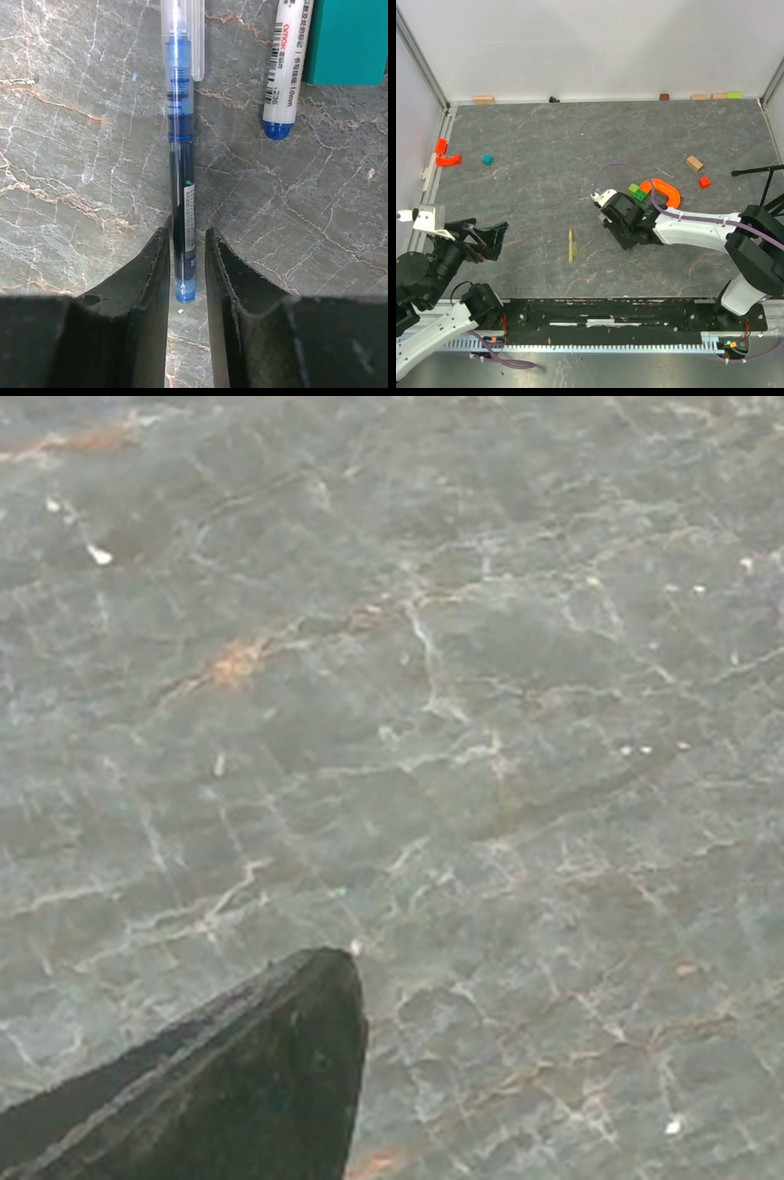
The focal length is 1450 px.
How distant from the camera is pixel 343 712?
1.577 ft

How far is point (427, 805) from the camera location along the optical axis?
46.6 centimetres

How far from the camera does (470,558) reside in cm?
52.1

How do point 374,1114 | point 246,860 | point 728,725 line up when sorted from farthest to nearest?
1. point 728,725
2. point 246,860
3. point 374,1114

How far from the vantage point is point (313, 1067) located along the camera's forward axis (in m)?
0.138

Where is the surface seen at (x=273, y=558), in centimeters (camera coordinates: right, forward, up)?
(-3.6, 50.9, 7.6)

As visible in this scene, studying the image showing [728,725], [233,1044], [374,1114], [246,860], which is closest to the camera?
[233,1044]

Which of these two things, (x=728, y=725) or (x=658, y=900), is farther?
(x=728, y=725)

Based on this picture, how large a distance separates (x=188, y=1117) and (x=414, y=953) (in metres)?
0.330

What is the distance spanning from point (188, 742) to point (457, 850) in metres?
0.086

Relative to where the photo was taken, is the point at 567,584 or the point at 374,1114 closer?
the point at 374,1114

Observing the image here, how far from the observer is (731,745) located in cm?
49.2

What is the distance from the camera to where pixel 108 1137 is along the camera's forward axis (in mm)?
103

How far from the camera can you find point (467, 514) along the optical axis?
1.739ft

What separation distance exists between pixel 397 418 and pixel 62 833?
202 millimetres

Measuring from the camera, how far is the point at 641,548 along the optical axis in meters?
0.534

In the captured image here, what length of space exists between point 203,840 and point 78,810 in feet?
0.113

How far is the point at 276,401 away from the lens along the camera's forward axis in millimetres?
545

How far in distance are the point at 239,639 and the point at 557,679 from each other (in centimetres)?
10.2

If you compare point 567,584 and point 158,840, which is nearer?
point 158,840

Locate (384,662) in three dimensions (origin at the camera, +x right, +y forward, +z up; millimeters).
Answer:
(0, 493, 41)

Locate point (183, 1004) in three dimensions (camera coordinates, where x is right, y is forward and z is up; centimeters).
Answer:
(-5.4, 42.6, -5.9)

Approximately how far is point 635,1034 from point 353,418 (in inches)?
9.90
